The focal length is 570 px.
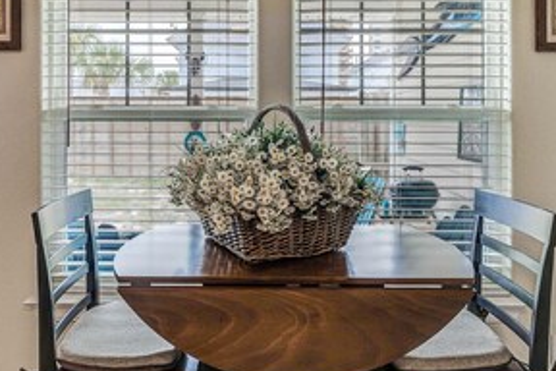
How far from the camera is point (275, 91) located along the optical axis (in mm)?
2150

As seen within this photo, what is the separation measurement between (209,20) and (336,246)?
3.41 feet

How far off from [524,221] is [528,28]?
2.72 ft

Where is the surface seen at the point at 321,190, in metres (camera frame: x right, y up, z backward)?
(0.11, -0.01, -1.48)

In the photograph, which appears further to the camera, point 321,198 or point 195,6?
point 195,6

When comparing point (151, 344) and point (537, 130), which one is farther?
point (537, 130)

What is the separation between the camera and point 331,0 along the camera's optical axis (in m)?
2.11

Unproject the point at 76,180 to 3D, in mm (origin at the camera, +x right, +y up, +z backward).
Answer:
(-779, 25, -2207)

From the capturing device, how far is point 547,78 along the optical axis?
2.14 metres

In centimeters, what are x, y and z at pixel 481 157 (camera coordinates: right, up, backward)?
(78, 11, -222)

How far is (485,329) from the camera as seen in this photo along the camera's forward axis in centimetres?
174

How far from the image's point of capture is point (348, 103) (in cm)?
218

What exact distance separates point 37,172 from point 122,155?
1.04 feet

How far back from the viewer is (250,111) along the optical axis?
2.16 m

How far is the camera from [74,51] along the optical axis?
2151 millimetres

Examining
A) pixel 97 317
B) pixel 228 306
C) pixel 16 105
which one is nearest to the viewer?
pixel 228 306

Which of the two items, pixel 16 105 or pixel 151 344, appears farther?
pixel 16 105

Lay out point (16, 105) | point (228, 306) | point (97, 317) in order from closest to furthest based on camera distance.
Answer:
point (228, 306) → point (97, 317) → point (16, 105)

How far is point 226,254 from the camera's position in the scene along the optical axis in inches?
63.6

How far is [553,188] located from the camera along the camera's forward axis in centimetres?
219

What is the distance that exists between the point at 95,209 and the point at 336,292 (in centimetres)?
118

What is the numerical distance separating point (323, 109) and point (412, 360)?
962 millimetres

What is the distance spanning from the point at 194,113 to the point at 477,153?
43.1 inches
